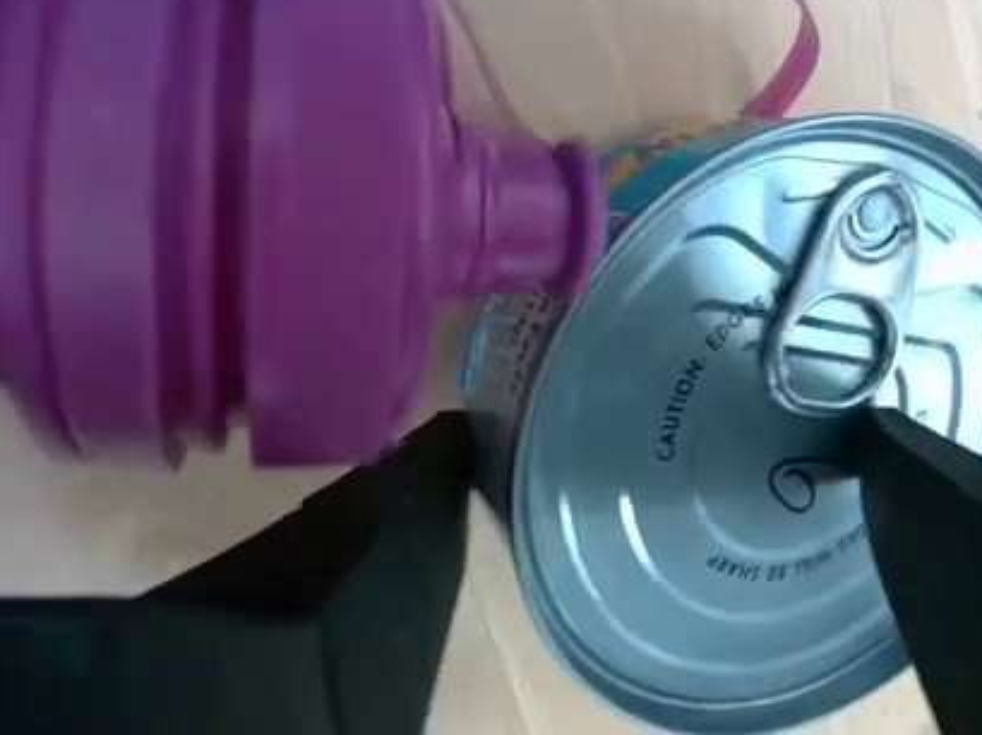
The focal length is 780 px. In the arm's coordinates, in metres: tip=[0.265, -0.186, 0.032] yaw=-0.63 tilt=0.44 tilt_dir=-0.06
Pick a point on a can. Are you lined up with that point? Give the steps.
Can: at (793, 421)
Where the gripper would land: (650, 444)
Error right in the image ≈ 0.012 m
Error up in the image ≈ 0.006 m
Image right, in the arm's axes = (cos(yaw), sin(yaw)) = (cos(-0.63), sin(-0.63)) = (0.808, -0.589)
Image up, in the arm's axes = (-sin(yaw), cos(yaw)) = (0.589, 0.808)
Move = error right × image right + error up × image up = 0.012 × (0.808, -0.589) + 0.006 × (0.589, 0.808) = (0.013, -0.002) m
Goal = tip + move = (0.265, -0.186) + (0.013, -0.002) = (0.278, -0.188) m
Distance to move = √(0.013² + (-0.002)²) = 0.013 m
Lined up (within 0.02 m)? 0.013 < 0.02, so yes
